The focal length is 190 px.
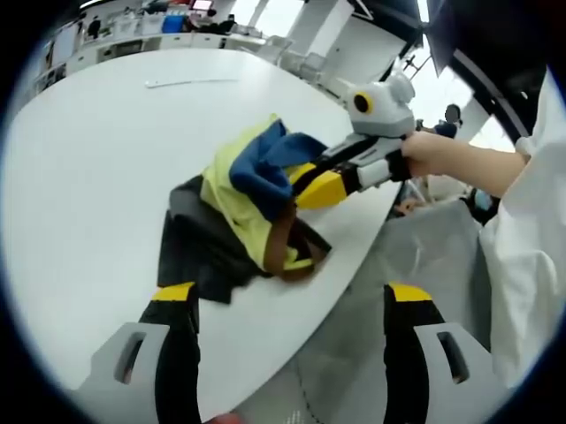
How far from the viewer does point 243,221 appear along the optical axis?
0.570 ft

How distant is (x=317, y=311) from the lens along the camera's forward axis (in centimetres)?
17.9

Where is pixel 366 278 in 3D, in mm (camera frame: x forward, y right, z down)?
(259, 117, 110)

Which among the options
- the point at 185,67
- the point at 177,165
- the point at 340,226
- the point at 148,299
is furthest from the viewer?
the point at 185,67

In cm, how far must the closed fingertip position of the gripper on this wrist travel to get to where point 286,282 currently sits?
6.8

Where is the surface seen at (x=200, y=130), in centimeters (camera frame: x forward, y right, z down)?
(26.8, -15.1, -13.0)

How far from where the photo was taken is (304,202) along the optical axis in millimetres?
179

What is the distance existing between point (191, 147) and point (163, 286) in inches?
7.82

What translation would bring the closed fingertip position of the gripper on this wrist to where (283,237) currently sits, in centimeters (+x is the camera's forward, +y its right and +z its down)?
(5.7, -0.5, -2.2)

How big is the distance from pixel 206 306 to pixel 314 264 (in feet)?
0.387

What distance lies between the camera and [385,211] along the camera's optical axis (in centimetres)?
35.4

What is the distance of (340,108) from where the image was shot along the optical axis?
28.42 inches

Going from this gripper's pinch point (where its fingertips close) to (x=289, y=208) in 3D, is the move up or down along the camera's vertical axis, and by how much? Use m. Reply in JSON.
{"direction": "up", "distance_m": 0.050}

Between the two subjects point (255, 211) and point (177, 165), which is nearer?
point (255, 211)

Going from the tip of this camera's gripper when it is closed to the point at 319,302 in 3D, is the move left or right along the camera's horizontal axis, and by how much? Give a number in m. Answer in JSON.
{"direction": "right", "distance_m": 0.034}

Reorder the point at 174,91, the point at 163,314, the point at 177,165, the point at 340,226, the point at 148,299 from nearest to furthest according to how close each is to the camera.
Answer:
1. the point at 163,314
2. the point at 148,299
3. the point at 177,165
4. the point at 340,226
5. the point at 174,91

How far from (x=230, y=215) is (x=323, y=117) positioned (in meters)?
0.492

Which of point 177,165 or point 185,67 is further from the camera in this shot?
point 185,67

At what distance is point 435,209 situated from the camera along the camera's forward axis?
0.260 metres

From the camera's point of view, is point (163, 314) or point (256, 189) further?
point (256, 189)

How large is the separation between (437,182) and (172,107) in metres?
1.714

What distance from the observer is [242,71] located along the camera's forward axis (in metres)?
0.566

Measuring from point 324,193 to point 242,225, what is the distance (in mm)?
83

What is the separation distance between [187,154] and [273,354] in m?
0.265

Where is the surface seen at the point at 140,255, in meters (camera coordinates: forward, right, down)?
(0.132, -0.144, 0.046)

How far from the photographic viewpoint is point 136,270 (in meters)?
0.122

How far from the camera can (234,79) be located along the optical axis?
47.4cm
